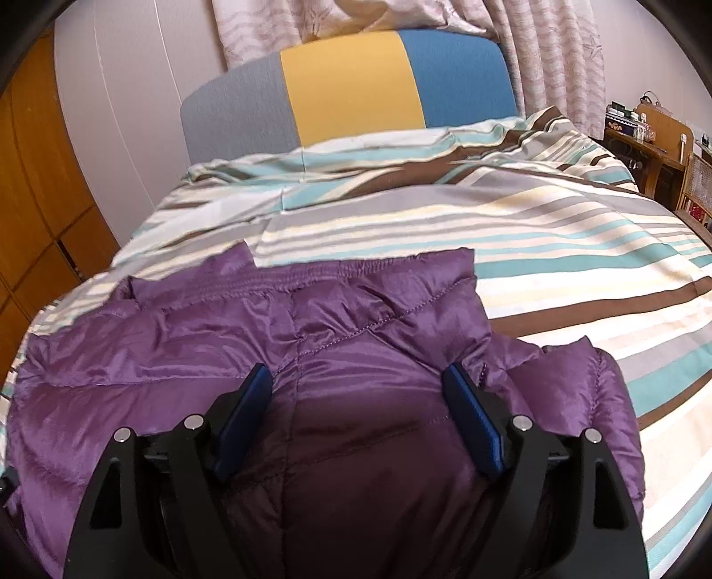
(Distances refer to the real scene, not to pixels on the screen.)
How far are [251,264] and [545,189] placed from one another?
275 mm

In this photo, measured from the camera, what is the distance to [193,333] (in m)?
0.14

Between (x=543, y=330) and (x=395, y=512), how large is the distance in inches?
5.00

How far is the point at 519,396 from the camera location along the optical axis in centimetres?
10.3

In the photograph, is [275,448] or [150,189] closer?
[275,448]

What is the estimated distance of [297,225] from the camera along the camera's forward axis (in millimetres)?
268

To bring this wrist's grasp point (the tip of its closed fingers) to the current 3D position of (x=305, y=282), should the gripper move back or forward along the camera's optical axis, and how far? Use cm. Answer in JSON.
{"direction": "forward", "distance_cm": 3.0}

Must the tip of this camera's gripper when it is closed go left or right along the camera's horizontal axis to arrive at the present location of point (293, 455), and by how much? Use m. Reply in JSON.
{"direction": "left", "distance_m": 0.025}

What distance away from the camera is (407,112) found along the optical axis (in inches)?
26.30

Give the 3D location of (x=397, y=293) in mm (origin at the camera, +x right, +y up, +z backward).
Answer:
(21, 3, -137)

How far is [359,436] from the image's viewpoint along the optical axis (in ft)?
0.32

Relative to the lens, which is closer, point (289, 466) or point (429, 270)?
point (289, 466)

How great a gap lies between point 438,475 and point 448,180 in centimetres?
28.0

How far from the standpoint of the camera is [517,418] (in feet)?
0.23

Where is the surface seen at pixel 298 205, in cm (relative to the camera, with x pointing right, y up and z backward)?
(-7.9, 12.9, -35.9)

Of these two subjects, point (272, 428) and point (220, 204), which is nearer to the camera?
point (272, 428)

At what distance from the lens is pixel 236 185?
0.56 metres

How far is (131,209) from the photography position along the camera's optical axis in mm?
1063

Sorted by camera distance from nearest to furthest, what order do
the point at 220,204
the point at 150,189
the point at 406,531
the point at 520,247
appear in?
the point at 406,531 < the point at 520,247 < the point at 220,204 < the point at 150,189

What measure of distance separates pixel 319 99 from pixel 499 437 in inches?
33.45

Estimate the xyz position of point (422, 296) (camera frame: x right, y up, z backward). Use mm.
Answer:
(34, 1, -136)

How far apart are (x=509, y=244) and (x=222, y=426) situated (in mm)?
221

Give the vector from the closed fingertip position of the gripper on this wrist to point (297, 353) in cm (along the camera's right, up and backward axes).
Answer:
(-3.0, 1.0, -0.2)

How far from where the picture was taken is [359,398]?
111 millimetres

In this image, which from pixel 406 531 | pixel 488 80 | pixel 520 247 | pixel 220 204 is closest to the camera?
pixel 406 531

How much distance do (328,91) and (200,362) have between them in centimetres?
80.2

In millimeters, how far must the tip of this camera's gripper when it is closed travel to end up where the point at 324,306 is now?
39
